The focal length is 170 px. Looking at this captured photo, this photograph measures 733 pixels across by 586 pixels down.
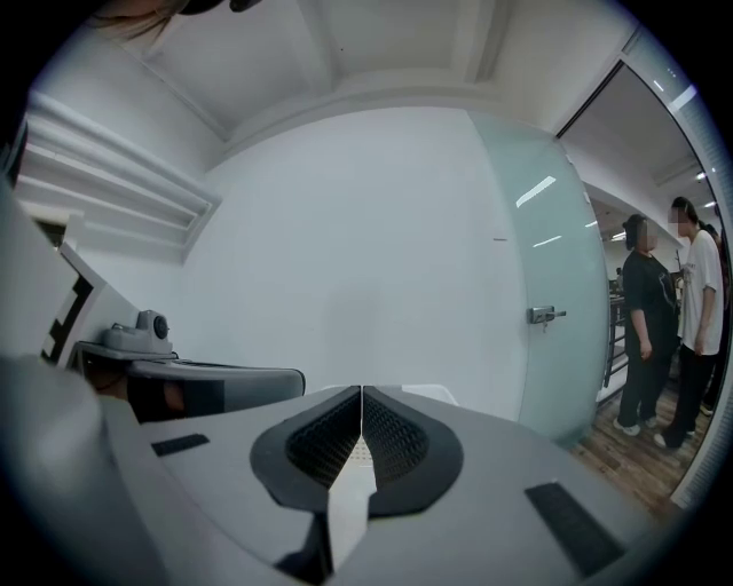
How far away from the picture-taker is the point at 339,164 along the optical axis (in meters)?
0.903

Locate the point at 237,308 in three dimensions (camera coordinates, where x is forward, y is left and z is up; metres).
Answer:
(0.964, 0.795, -0.064)

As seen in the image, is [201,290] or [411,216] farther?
[201,290]

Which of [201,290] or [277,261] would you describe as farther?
[201,290]

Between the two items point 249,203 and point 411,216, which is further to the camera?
point 249,203

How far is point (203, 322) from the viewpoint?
1.012m

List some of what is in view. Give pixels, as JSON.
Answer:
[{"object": "frosted glass door", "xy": [551, 275]}]

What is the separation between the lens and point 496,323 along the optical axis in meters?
0.758

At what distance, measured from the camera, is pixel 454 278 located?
0.799 metres

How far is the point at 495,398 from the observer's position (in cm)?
73.6

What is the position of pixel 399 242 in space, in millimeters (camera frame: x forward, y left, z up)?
(842, -181, 283)

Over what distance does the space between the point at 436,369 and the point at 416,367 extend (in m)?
0.105

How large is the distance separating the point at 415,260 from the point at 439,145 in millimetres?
788

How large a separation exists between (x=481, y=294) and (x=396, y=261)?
46.3 centimetres

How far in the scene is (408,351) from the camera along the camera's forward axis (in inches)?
32.20

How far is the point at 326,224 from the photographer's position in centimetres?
89.7

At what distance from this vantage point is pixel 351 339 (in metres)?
0.858

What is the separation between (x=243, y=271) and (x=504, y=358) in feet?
5.230
